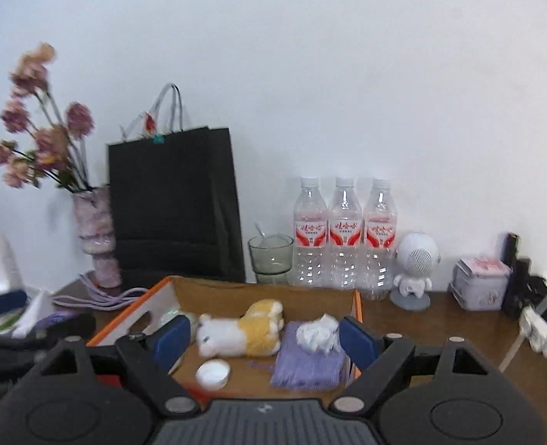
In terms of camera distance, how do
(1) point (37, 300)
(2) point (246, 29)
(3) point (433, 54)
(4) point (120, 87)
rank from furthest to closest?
(4) point (120, 87) > (2) point (246, 29) > (3) point (433, 54) > (1) point (37, 300)

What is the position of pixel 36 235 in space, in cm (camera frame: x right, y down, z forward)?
(-86.7, 1.9, 78.9)

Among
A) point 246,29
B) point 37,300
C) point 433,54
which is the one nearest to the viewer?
point 37,300

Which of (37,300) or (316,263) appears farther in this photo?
(316,263)

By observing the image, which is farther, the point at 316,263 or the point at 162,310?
the point at 316,263

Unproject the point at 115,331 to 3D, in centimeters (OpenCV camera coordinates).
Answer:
(-22.0, 14.6, 33.6)

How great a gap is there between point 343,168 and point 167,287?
37.6cm

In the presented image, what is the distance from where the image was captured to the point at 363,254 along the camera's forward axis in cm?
48.6

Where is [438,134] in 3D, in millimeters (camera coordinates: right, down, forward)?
(298, -167, 444)

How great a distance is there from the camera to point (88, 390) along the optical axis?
4.9 cm

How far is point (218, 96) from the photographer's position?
52.2 cm

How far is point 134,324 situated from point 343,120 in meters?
0.48

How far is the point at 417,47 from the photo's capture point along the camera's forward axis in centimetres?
40.8

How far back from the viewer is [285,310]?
43.6cm

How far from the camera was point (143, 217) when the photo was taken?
505mm

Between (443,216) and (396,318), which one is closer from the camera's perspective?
(396,318)

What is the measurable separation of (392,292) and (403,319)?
74 millimetres

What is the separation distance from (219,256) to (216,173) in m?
0.14

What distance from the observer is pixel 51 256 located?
31.11 inches

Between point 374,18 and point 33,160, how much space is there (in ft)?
2.49

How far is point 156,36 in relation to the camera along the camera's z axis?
20.08 inches

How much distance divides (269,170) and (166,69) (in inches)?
12.72

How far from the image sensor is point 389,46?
0.42 meters
